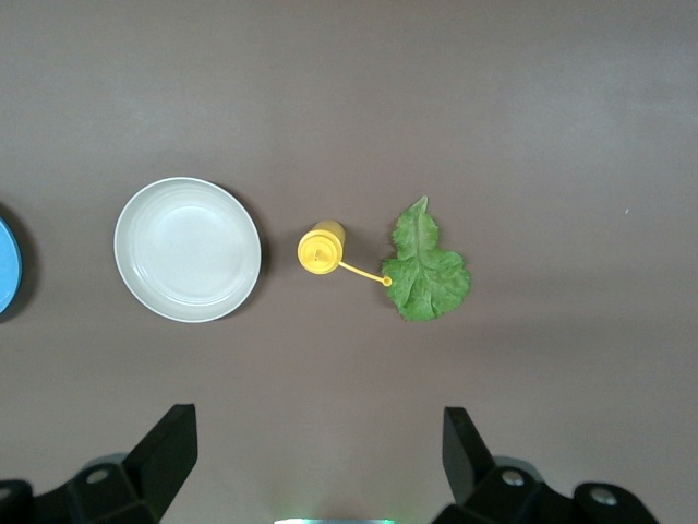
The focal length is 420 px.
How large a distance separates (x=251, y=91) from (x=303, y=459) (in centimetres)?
54.1

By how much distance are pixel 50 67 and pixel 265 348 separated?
0.468 meters

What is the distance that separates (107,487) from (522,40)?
2.011 ft

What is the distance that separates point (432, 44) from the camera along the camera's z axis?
53.3 cm

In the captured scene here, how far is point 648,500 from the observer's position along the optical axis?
0.663 m

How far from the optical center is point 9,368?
0.626 meters

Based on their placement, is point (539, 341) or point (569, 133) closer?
point (569, 133)

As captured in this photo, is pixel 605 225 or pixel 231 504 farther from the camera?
pixel 231 504

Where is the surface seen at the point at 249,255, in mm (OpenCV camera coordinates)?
(-140, -11, 577)

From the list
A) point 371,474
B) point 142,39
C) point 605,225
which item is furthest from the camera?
point 371,474

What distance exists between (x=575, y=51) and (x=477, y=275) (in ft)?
1.027

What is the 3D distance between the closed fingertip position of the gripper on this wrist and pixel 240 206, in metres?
0.433

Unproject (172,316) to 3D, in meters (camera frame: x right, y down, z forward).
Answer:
(-0.248, 0.072, 0.583)

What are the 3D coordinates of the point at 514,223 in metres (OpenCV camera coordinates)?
(0.223, -0.056, 0.578)

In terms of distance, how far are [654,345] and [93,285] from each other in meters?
0.819

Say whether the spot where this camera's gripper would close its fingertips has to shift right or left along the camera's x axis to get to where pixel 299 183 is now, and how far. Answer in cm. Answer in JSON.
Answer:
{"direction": "left", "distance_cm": 6.0}

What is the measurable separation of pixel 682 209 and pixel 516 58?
1.011 ft

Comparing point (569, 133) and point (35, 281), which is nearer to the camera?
point (569, 133)

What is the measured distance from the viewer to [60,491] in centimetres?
10.4

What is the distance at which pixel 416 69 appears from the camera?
0.539m

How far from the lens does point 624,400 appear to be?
0.629 m

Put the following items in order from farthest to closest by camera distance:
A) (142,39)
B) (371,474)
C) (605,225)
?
(371,474), (605,225), (142,39)

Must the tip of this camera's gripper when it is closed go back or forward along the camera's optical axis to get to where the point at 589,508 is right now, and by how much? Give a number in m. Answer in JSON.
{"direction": "back", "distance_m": 0.071}

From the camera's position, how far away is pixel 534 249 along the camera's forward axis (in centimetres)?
58.5

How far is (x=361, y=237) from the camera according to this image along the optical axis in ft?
1.916

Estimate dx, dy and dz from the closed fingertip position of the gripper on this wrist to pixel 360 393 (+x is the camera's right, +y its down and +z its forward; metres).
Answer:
(0.024, 0.134, 0.466)

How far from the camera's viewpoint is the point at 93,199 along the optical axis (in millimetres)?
576
